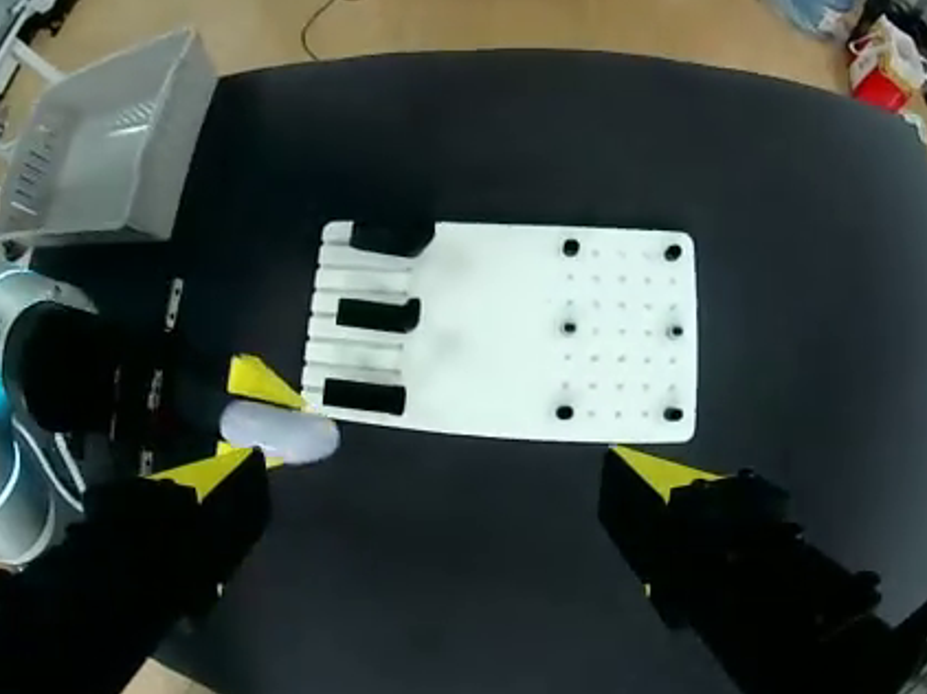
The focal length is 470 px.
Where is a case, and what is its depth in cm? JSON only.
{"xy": [282, 422], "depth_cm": 18.9}
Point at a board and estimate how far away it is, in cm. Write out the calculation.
Position in the image: (609, 332)
Endpoints: (496, 438), (507, 226)
Size in the image = √((507 − 496)² + (438 − 226)²) = 212 px
Physical size ≈ 15.8 cm
Distance = focal length × physical size ÷ size in the image = 470 × 15.8 ÷ 212 = 35.0 cm
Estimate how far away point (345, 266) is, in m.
0.364
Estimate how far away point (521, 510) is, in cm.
30.6
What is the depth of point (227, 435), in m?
0.194
